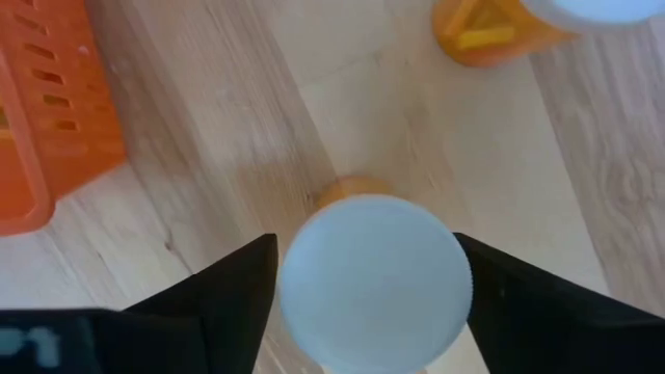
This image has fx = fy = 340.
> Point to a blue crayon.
no blue crayon in this image
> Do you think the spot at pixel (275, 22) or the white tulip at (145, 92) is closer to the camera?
no white tulip visible
